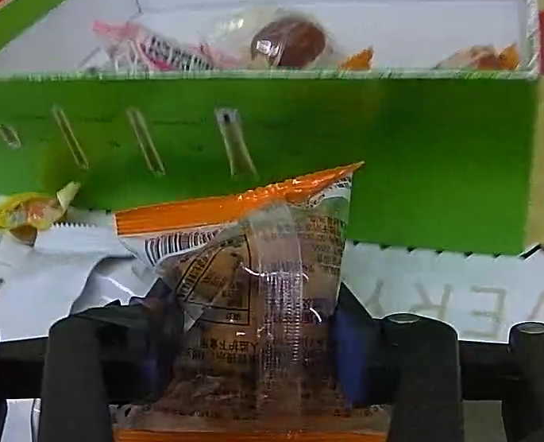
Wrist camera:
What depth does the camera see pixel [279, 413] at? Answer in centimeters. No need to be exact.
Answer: 12 cm, roughly.
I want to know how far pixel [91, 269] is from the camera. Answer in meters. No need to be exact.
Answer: Looks like 0.18 m.
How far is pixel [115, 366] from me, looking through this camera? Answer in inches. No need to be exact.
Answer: Roughly 4 in from the viewpoint.
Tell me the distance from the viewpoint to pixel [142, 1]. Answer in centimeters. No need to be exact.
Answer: The depth is 40 cm.
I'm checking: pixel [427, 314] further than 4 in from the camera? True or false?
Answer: true
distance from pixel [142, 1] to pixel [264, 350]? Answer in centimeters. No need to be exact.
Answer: approx 35 cm
